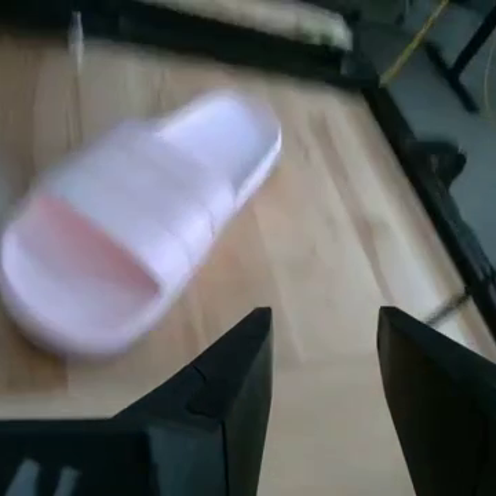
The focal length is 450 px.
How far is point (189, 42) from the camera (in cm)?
43.9
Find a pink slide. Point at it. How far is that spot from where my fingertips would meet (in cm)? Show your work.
Where the fingertips would meet: pixel (333, 325), depth: about 10.9 cm
Pink slide: pixel (117, 222), depth: about 23.5 cm
Forward = object depth - fingertip depth = 23.5 - 10.9 = 12.6 cm
Right of the fingertips: about -10.1 cm
Down from the fingertips: about -3.3 cm
Straight-line distance = sqrt(forward^2 + right^2 + down^2) = sqrt(12.6^2 + (-10.1)^2 + (-3.3)^2) = 16.5 cm
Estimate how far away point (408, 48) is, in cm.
321.4
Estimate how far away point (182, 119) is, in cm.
32.2
